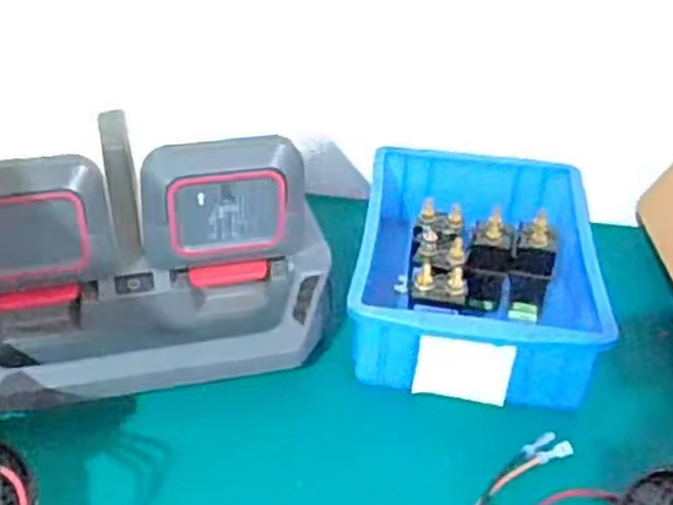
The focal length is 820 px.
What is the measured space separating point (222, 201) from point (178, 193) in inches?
1.20

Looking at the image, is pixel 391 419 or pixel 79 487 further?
pixel 391 419

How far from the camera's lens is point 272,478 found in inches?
21.72

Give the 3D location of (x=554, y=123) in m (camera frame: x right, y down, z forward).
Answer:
(0.390, -0.231, 1.493)

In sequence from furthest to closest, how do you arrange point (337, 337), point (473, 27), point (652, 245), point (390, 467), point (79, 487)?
1. point (473, 27)
2. point (652, 245)
3. point (337, 337)
4. point (390, 467)
5. point (79, 487)

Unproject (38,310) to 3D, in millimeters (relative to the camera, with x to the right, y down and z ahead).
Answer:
(-205, 40, 559)

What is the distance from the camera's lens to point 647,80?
142.2 cm

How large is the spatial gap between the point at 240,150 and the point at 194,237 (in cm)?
6.6

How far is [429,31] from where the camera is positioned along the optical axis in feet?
4.428

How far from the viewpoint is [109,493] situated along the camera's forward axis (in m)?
0.511

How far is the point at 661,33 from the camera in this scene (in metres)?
1.379

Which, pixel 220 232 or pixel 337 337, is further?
pixel 337 337

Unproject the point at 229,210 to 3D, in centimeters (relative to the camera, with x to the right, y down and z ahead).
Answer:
(-7.1, -2.8, 55.0)

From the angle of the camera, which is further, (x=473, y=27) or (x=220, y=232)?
(x=473, y=27)

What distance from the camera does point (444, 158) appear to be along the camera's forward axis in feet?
2.444

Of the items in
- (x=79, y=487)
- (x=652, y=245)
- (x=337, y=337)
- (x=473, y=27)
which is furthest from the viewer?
(x=473, y=27)

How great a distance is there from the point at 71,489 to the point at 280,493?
134 mm

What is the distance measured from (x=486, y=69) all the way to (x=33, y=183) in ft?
3.546

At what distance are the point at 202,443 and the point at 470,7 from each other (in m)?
0.991

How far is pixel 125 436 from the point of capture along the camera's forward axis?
538 millimetres

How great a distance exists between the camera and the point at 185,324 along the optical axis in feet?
1.894

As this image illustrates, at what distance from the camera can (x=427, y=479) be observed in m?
0.548

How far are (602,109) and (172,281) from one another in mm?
1108
